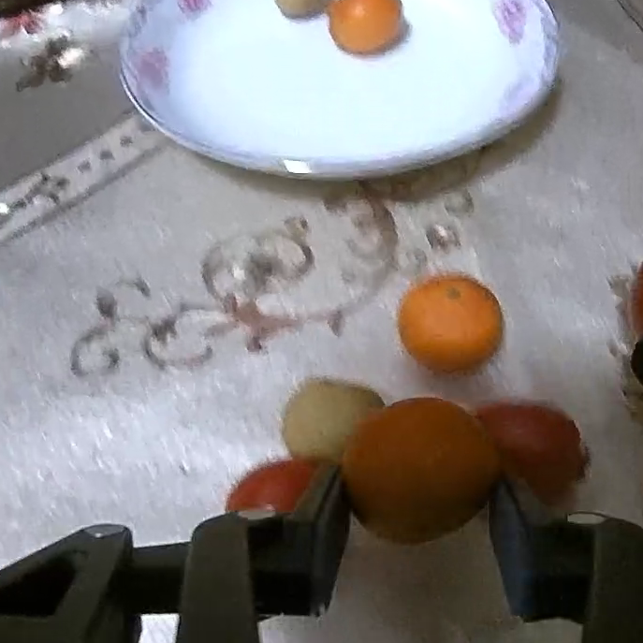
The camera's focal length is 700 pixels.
Suppose the frame were flipped horizontally; would the small tan round fruit located at (321, 413) then be rightward of the tangerine located at (451, 319)?
yes
If the image were flipped only top to bottom, which side of the small tan round fruit located at (321, 413) would the tangerine located at (451, 319) be on, left or right?
right
